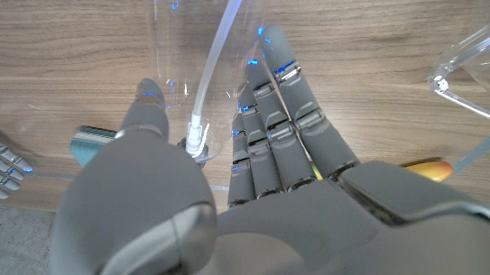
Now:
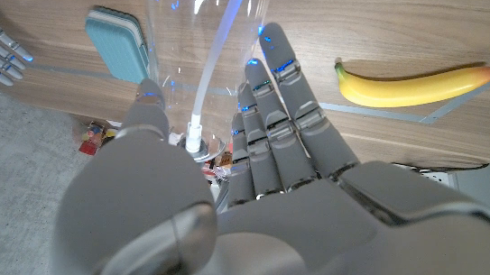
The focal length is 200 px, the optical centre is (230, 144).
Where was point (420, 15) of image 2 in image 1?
[372, 126]
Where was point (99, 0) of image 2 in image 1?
[86, 122]
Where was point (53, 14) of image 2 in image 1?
[42, 133]
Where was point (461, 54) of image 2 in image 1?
[417, 152]
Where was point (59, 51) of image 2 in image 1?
[44, 160]
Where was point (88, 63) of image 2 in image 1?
[72, 168]
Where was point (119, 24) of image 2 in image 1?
[103, 142]
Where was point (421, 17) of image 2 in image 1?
[373, 127]
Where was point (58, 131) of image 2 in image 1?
[32, 229]
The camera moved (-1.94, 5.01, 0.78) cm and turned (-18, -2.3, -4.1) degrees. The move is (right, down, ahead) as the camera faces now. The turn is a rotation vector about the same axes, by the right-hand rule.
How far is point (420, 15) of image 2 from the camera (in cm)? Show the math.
In image 1: (372, 126)
Lens distortion: small, but non-square pixels can throw off triangulation
Depth ≈ 23.4 cm
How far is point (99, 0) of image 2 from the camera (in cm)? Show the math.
In image 1: (86, 122)
Lens distortion: small, but non-square pixels can throw off triangulation
Depth ≈ 31.1 cm
